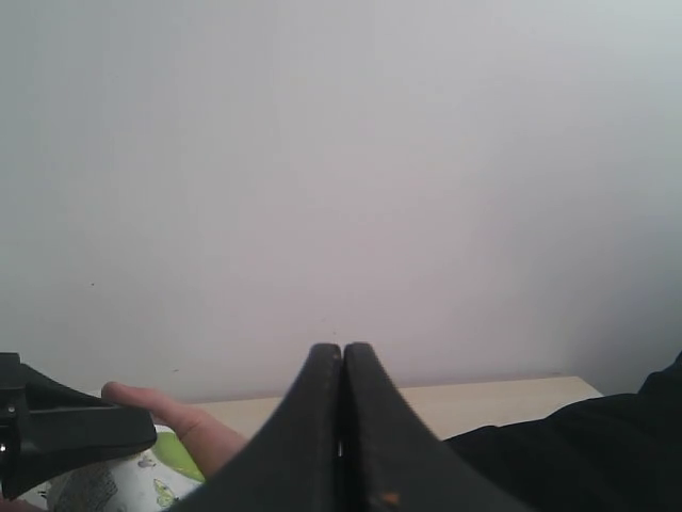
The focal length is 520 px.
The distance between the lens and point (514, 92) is 62.7 centimeters.
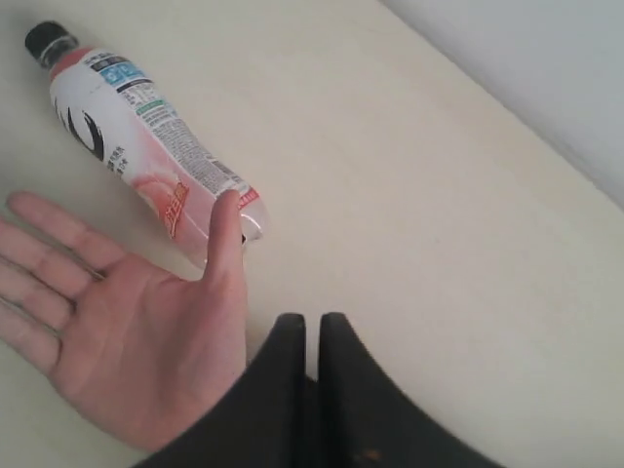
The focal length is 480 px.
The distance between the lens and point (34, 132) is 37.1 centimeters.
